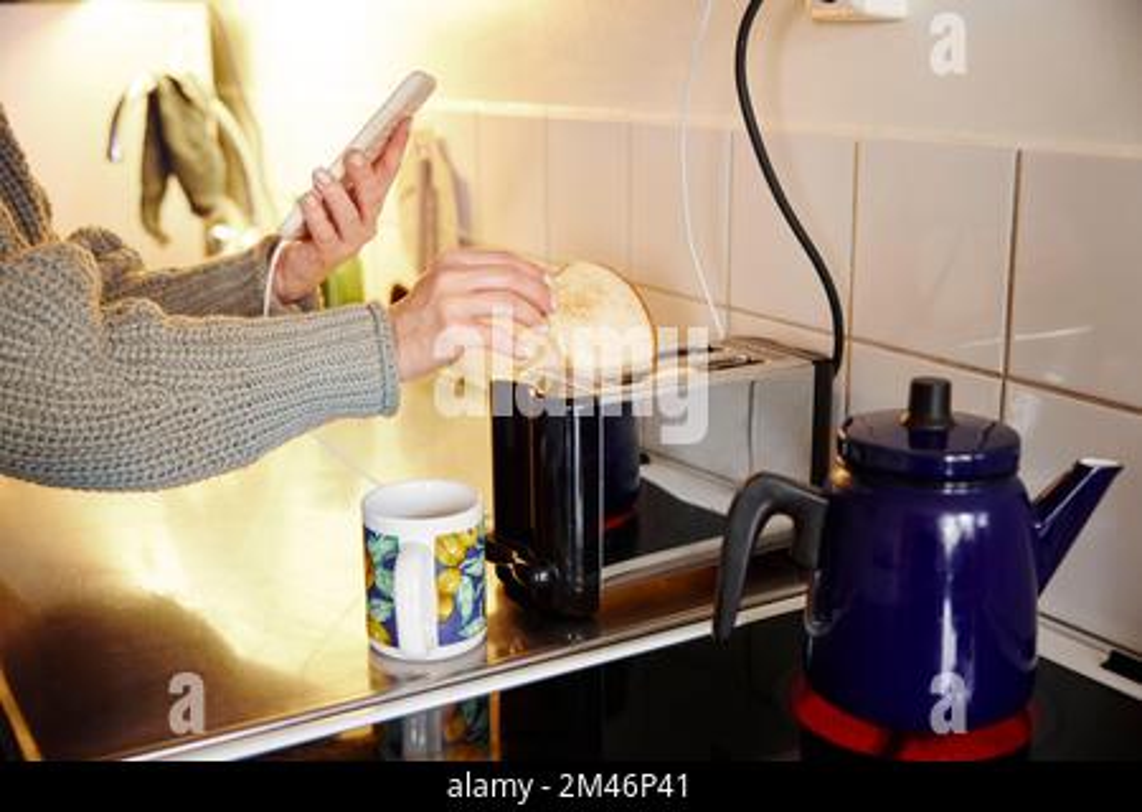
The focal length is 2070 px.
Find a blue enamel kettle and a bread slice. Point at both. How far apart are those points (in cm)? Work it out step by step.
Blue enamel kettle: pixel (917, 567), depth ≈ 110.9 cm
Bread slice: pixel (579, 333), depth ≈ 137.1 cm
Offset in the image plane ≈ 22.4 cm
Depth offset = 137.1 - 110.9 = 26.2 cm
Straight-line distance = √(offset in the image plane² + depth offset²) = √(22.4² + 26.2²) = 34.5 cm
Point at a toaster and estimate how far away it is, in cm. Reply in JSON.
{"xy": [643, 465], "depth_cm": 132.7}
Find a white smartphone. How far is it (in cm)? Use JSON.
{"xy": [371, 135], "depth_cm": 147.5}
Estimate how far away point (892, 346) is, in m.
1.371
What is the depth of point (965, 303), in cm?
131.2
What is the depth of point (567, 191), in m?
1.733
